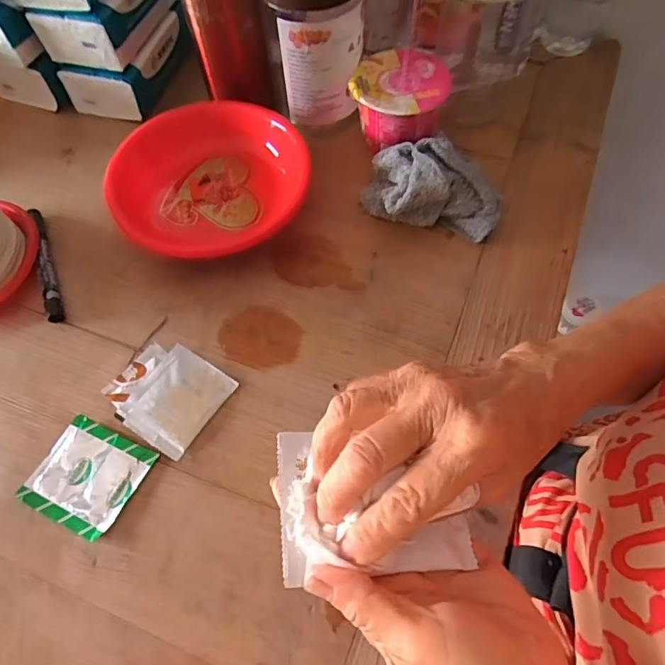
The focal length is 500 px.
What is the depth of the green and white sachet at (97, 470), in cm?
39.1
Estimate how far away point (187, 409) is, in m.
0.41
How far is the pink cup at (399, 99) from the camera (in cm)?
52.5
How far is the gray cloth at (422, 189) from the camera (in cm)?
48.8
